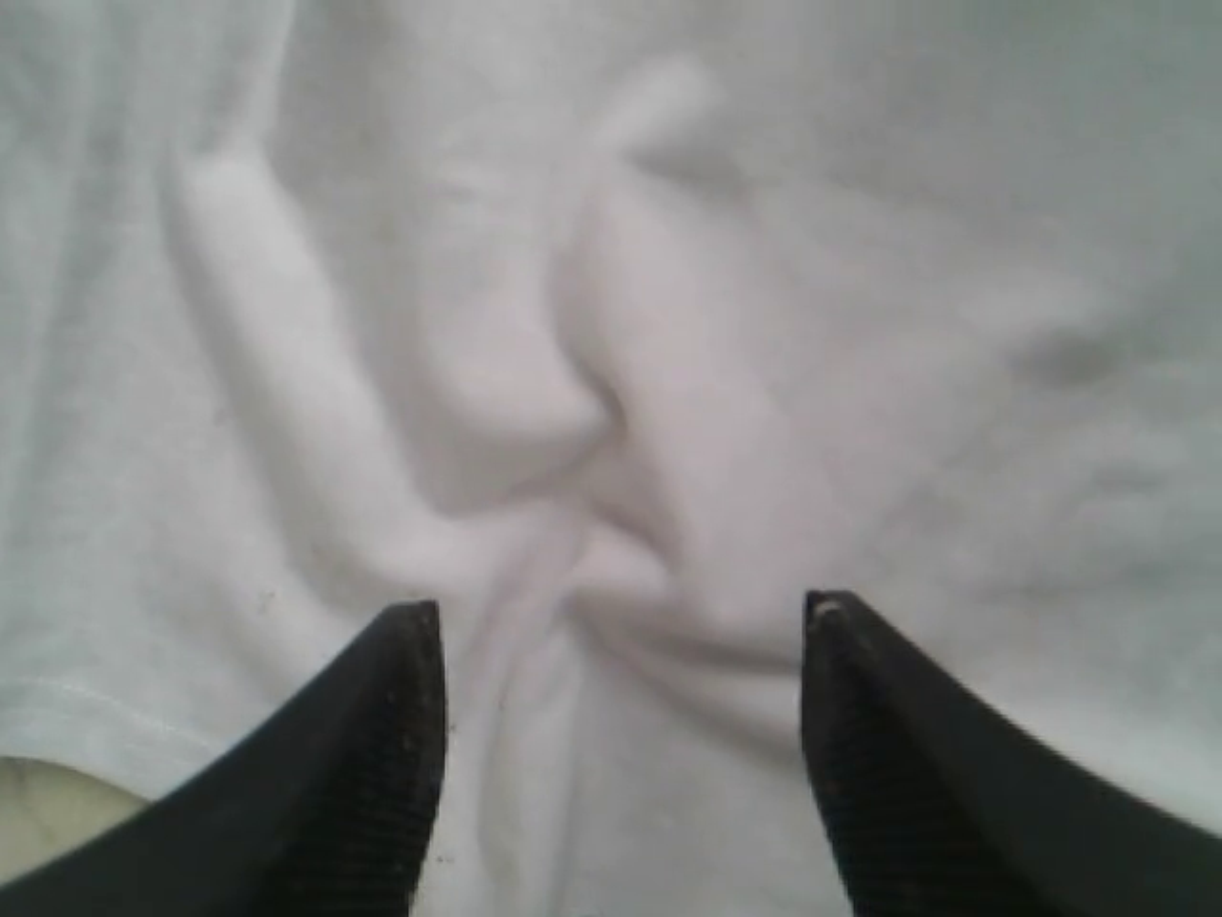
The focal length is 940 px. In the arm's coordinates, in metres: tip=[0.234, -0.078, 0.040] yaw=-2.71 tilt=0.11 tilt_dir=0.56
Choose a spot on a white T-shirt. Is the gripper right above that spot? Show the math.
White T-shirt: at (608, 325)
Where the gripper would land: (649, 484)
Error right in the image: about -0.008 m
Error up in the image: about 0.030 m
Image right, in the arm's axes = (cos(yaw), sin(yaw)) = (cos(-2.71), sin(-2.71)) = (-0.908, -0.418)
Image up, in the arm's axes = (-sin(yaw), cos(yaw)) = (0.418, -0.908)
Move = error right * image right + error up * image up = -0.008 * (-0.908, -0.418) + 0.030 * (0.418, -0.908) = (0.020, -0.024) m
Goal = tip + move = (0.234, -0.078) + (0.020, -0.024) = (0.254, -0.102) m
Length of the move = sqrt(0.020^2 + (-0.024)^2) = 0.031 m
Lined up (within 0.02 m)? 0.031 >= 0.02, so no
